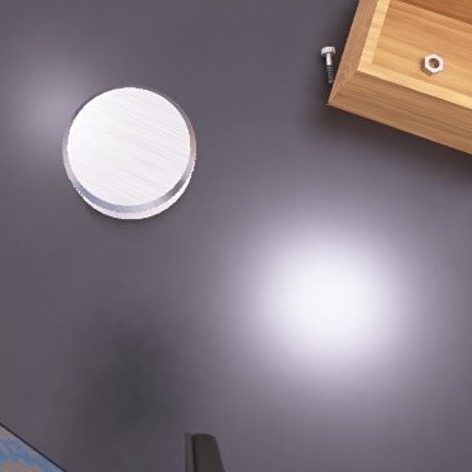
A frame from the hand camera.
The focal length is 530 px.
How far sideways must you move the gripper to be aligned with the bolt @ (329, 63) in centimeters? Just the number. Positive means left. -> -13.8
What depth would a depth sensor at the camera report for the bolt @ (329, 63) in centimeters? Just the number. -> 38.2
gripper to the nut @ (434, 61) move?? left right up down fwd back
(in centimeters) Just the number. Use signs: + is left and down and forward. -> -21.5, -5.3, 28.8
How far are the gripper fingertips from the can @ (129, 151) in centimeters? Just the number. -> 22.2
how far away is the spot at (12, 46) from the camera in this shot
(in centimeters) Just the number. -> 38.8
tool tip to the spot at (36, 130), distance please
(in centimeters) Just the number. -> 27.3
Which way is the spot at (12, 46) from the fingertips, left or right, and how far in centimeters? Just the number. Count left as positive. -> 9.1
